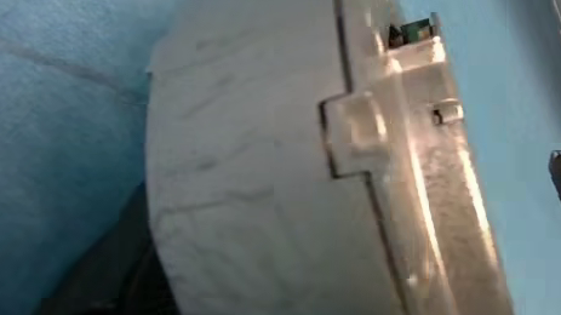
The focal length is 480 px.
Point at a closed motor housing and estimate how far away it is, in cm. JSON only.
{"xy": [314, 185], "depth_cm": 5.7}
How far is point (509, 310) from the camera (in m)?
0.070
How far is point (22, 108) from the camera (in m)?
0.076
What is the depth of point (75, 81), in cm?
8.2
